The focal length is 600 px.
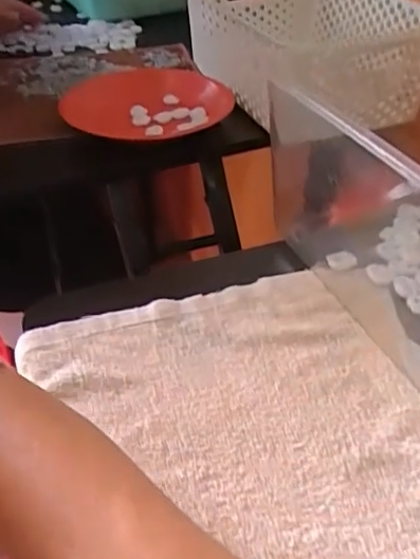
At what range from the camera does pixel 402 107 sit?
2.274 feet

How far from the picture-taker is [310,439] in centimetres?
35.8

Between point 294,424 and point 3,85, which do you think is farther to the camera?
point 3,85

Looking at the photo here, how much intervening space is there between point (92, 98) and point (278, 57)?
0.353m

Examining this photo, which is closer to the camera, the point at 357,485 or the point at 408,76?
the point at 357,485

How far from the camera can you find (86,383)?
38.3 cm

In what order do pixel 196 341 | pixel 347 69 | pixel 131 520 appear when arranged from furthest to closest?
pixel 347 69 > pixel 196 341 > pixel 131 520

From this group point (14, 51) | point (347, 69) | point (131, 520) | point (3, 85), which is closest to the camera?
point (131, 520)

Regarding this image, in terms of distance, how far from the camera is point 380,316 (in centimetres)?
43.9

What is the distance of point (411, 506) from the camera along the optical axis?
1.071ft

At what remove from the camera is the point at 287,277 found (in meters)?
0.477

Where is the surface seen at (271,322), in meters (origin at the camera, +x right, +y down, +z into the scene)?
(0.044, 0.032, 0.436)

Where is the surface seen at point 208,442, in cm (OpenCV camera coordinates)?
(-0.1, 9.7, 35.2)

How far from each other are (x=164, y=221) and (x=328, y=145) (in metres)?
0.293

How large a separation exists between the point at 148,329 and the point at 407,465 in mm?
189

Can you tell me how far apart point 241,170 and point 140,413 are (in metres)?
0.689

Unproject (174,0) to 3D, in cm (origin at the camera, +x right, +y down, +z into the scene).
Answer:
(-6.8, -52.0, 111.6)

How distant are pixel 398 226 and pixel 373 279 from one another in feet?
0.252

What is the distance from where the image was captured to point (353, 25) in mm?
828

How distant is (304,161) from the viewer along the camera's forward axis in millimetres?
681

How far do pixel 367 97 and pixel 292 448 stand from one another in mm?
426

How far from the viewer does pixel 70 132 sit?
0.663 m

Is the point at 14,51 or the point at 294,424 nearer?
the point at 294,424
